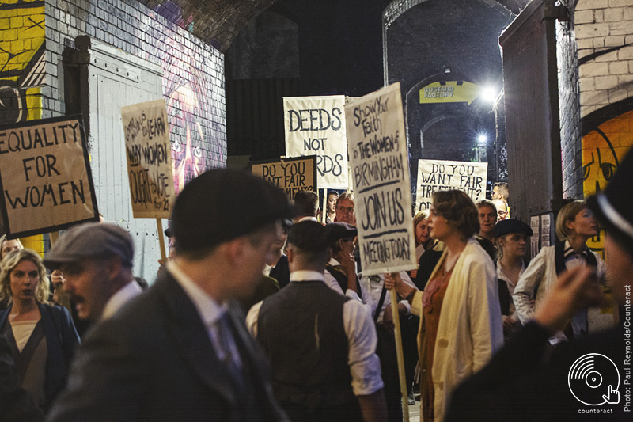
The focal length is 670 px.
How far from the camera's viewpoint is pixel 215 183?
1.56 metres

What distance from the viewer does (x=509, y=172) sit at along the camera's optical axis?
34.1ft

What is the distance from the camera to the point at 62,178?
4.90m

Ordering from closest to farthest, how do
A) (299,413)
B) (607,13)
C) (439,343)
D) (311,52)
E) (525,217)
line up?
(299,413), (439,343), (607,13), (525,217), (311,52)

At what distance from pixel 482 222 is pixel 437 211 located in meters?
2.89

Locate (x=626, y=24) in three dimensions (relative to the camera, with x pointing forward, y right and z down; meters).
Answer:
(7.11, 3.30, -1.99)

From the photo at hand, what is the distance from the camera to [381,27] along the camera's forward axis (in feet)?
55.1

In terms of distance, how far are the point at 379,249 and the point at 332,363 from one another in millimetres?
1436

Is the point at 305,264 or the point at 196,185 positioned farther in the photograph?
the point at 305,264

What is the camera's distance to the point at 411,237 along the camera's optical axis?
423cm

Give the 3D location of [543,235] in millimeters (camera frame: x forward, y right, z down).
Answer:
(8164, 2769, 300)

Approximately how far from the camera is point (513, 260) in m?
5.54

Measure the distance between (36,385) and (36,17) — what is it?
542 cm

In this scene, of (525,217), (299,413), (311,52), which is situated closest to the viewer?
(299,413)

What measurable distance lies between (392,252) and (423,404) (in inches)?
38.3

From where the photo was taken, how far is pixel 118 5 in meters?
9.29

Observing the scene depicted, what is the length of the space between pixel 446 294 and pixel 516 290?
1349mm

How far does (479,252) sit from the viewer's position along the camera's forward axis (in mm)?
3758

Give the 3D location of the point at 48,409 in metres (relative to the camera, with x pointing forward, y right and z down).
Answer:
(3.51, -1.41, 1.04)

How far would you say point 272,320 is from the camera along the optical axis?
10.6ft

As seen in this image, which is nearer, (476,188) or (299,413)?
(299,413)

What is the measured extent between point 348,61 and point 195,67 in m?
5.52

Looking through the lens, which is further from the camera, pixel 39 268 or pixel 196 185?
pixel 39 268
